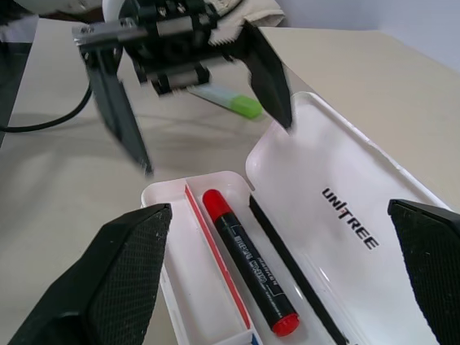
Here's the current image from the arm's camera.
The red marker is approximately 0.6 inches in width.
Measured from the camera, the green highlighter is 15.7 inches away.
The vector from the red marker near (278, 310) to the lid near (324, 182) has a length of 3.3 inches.
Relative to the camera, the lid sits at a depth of 8.2 inches.
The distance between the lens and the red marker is 7.0 inches.
